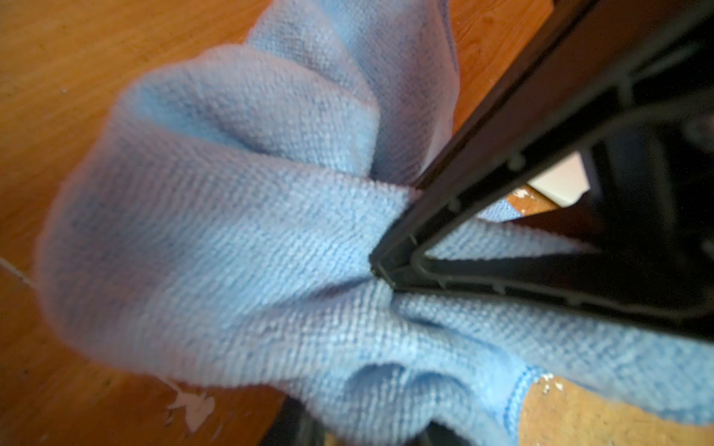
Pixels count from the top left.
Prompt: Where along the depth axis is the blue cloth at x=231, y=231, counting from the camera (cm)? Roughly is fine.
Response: Around 6 cm

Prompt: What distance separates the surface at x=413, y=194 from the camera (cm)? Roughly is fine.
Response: Around 7 cm

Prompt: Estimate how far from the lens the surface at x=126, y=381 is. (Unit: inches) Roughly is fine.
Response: Around 3 in

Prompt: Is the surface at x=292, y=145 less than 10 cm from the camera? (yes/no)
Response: Yes

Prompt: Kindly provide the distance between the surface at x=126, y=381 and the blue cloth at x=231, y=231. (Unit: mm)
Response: Around 71 mm

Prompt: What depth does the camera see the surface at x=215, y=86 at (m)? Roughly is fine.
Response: Around 0.06 m

